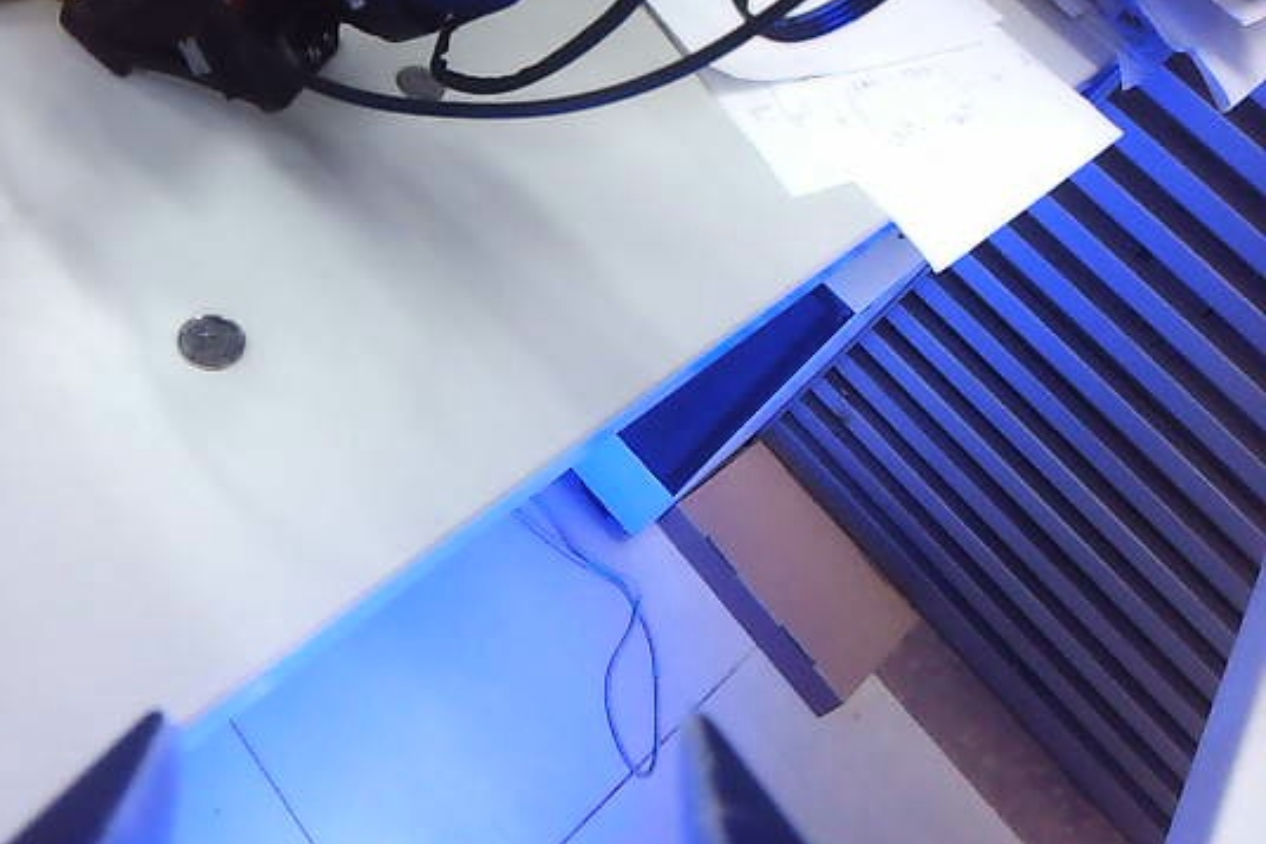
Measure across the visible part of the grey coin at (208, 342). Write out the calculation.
Real size: about 1.9 cm
Edges: (178, 342), (246, 342)
Size in pixels = 246 - 178 = 68 px
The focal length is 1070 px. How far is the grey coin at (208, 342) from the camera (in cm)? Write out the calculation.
Depth = focal length * real size / size in pixels = 1070 * 1.9 / 68 = 29.9 cm
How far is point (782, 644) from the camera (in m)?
1.26
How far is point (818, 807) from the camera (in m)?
1.17
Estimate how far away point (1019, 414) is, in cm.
112.3
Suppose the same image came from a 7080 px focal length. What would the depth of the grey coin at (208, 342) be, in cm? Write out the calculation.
Depth = focal length * real size / size in pixels = 7080 * 1.9 / 68 = 197.8 cm
